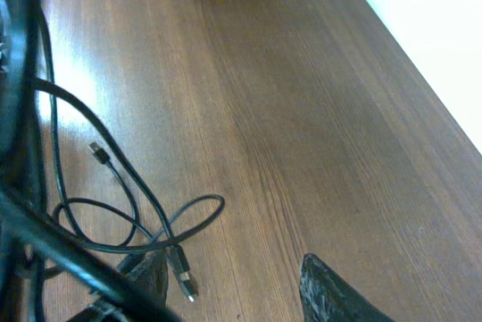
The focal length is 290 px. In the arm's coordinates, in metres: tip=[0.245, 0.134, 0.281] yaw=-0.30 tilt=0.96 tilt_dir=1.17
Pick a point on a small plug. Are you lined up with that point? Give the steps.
Small plug: at (99, 153)
Spot straight below the gripper: (202, 310)
Offset right in the picture ~ -0.165 m
Offset up in the picture ~ 0.205 m
Picture right, in the arm's axes = (cos(yaw), sin(yaw)) = (cos(-0.30), sin(-0.30)) = (0.955, -0.296)
Picture up, in the arm's axes = (-sin(yaw), cos(yaw)) = (0.296, 0.955)
Move = offset right * picture right + offset up * picture up = -0.165 * (0.955, -0.296) + 0.205 * (0.296, 0.955) = (-0.097, 0.245) m
New position = tip + move = (0.245, 0.134) + (-0.097, 0.245) = (0.148, 0.379) m
Distance to move = sqrt((-0.097)**2 + 0.245**2) = 0.264 m
Lined up (within 0.02 m)? 0.264 >= 0.02, so no
